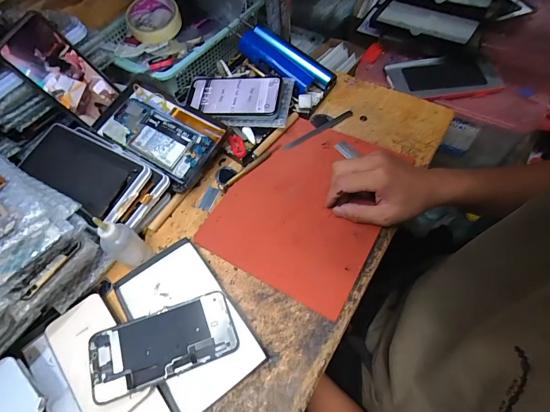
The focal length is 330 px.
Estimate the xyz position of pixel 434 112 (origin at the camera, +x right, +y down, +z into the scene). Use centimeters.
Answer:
(25.1, -14.7, 52.6)

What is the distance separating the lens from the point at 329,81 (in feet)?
1.761

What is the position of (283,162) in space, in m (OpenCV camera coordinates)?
(0.012, -0.062, 0.478)

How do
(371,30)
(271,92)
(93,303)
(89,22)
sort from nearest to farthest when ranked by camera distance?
(93,303)
(271,92)
(89,22)
(371,30)

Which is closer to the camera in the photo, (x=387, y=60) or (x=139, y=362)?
(x=139, y=362)

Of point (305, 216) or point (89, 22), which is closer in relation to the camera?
point (305, 216)

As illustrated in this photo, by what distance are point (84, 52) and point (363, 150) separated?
41.4 centimetres

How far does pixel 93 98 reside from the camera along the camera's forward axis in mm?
479

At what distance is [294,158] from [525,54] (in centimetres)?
49.5

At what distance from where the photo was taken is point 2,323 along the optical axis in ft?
1.063

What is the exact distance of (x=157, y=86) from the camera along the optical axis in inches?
20.66

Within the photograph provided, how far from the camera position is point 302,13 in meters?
0.887

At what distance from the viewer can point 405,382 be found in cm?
39.1

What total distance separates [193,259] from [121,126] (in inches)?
8.68

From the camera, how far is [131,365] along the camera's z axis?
0.339 meters

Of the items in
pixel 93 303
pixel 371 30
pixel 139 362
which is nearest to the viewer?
pixel 139 362

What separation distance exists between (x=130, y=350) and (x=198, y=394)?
83 mm

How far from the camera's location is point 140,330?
0.359m

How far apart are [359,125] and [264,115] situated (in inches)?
5.90

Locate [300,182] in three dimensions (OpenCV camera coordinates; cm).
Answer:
(3.6, -3.3, 46.4)

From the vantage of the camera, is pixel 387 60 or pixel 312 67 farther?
pixel 387 60

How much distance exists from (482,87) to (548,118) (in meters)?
0.119

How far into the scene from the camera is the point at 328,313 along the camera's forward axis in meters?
0.373
